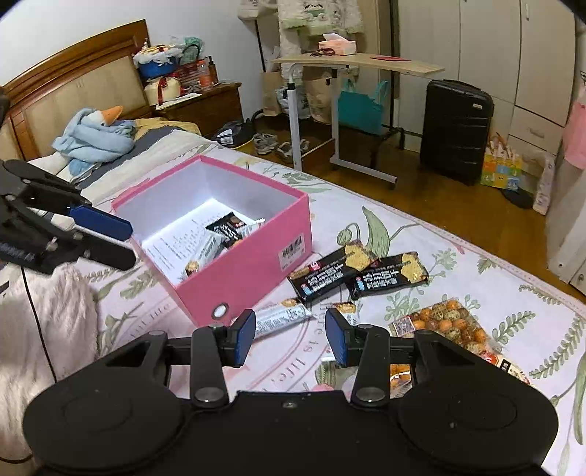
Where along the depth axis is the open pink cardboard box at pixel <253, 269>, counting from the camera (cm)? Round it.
Approximately 34 cm.
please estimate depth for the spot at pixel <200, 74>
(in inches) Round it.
Estimated at 46 in.
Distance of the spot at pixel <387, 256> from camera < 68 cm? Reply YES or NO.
YES.
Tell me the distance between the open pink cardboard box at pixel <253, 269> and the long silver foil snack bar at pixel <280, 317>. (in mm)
~68 mm
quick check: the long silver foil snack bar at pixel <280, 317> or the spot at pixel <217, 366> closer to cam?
The closer one is the spot at pixel <217, 366>.
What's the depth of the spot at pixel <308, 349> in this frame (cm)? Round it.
It's about 31 cm away.
